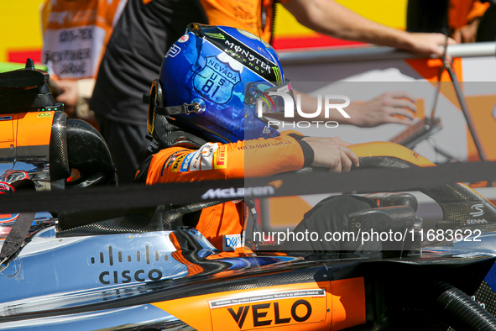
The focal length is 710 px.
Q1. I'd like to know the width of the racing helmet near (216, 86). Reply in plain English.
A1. Side to side, the width of the racing helmet near (216, 86) is about 0.9 feet.

